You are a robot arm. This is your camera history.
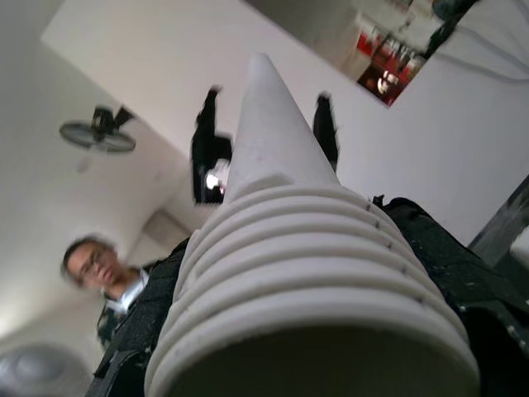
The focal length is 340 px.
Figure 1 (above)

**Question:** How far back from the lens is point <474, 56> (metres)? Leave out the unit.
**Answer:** 0.885

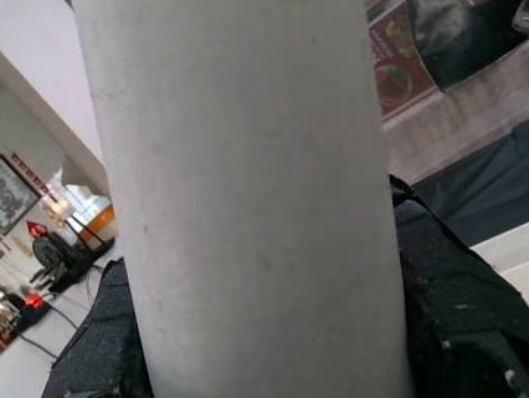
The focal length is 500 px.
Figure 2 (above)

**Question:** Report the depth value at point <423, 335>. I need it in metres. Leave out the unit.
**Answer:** 0.063

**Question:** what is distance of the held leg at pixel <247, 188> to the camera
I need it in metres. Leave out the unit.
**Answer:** 0.054

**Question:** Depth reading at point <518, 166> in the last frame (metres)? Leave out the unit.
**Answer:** 0.646

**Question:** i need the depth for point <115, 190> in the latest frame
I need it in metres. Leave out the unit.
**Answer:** 0.061

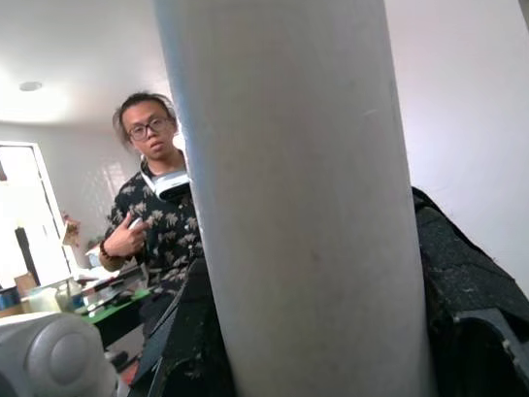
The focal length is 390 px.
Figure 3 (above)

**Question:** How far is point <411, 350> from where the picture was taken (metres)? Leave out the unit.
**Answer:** 0.061

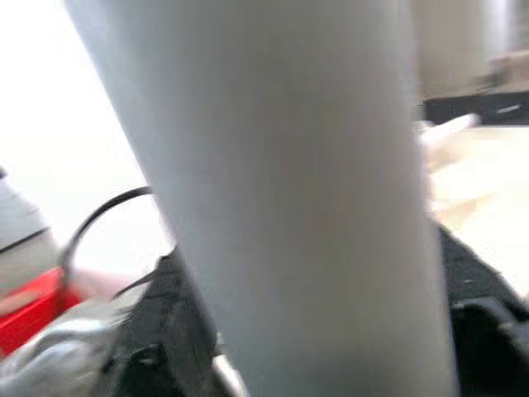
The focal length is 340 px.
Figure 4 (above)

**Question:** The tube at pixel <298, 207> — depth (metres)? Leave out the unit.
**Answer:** 0.046

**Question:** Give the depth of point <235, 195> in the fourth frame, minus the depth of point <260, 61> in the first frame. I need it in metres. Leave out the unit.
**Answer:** -0.132

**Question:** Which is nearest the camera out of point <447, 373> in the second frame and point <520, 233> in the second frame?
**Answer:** point <447, 373> in the second frame

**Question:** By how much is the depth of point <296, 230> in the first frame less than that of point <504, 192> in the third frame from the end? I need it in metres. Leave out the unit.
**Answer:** 0.552

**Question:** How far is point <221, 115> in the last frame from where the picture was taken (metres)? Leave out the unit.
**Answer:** 0.042

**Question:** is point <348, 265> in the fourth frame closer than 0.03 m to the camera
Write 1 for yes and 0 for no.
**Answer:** 0

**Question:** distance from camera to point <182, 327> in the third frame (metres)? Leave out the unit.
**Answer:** 0.065

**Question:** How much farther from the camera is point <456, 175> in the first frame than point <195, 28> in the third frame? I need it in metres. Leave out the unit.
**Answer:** 0.842

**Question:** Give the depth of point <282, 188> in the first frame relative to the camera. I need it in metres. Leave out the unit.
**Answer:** 0.067

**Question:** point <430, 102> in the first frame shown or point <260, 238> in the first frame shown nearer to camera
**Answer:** point <260, 238> in the first frame shown

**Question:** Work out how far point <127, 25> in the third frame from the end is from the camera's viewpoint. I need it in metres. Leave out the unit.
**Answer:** 0.054

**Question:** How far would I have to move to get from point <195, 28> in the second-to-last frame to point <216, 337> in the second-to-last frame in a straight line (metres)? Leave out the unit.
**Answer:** 0.048

